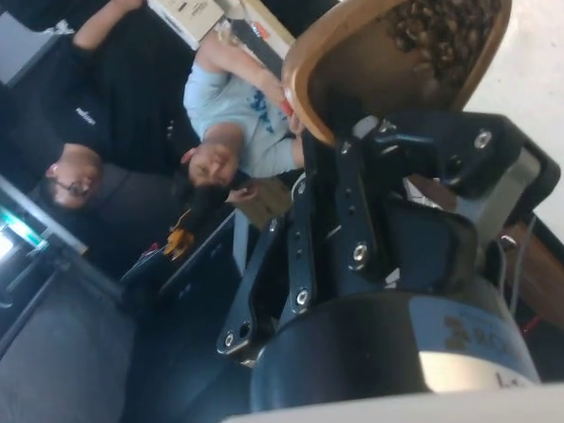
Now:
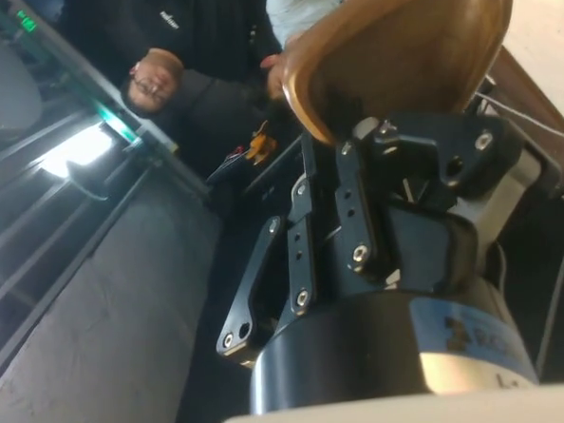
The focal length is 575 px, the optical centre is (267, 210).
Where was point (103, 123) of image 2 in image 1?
[6, 227]
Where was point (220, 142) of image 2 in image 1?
[132, 241]
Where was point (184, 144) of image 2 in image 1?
[94, 244]
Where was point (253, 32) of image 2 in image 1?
[170, 127]
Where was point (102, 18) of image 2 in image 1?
[5, 122]
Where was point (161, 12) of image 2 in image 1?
[77, 109]
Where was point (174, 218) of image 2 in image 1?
[84, 323]
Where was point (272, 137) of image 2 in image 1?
[190, 232]
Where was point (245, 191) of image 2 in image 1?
[160, 290]
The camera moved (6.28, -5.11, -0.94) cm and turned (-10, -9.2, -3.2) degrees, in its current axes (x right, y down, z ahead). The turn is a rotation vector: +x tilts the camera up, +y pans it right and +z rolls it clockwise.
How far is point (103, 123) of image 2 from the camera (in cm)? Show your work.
Same point in image 1: (6, 227)
Lens distortion: small
Corrected for the turn = (6, 227) rotated by (10, 9.2, 3.2) degrees = (111, 116)
Disparity in x = 111 - 103 = 8 px, too small to triangulate
Depth ≈ 431.6 cm
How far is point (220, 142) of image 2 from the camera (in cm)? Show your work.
Same point in image 1: (132, 241)
Lens distortion: small
Corrected for the turn = (132, 241) rotated by (10, 9.2, 3.2) degrees = (228, 136)
Disparity in x = 228 - 220 = 8 px, too small to triangulate
Depth ≈ 476.1 cm
